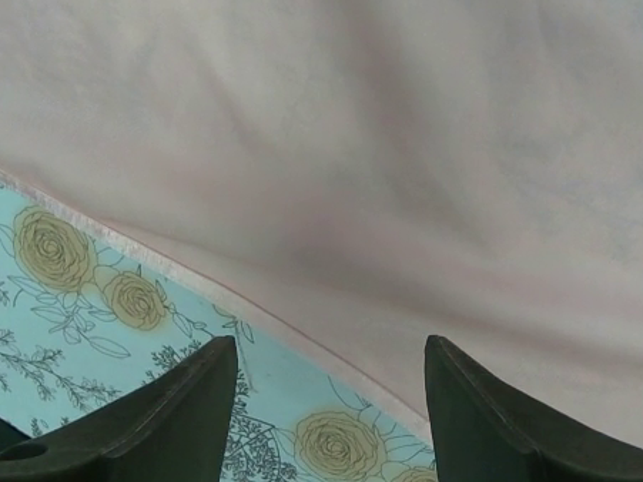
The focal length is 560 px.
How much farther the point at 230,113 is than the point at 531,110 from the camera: 26 millimeters.
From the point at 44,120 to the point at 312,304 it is 123 millimeters.
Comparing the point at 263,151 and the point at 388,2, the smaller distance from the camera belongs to the point at 388,2.
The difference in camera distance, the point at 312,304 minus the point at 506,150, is 38 millimeters.
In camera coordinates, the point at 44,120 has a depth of 216 millimeters.
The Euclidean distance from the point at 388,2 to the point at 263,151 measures 63 millimeters.
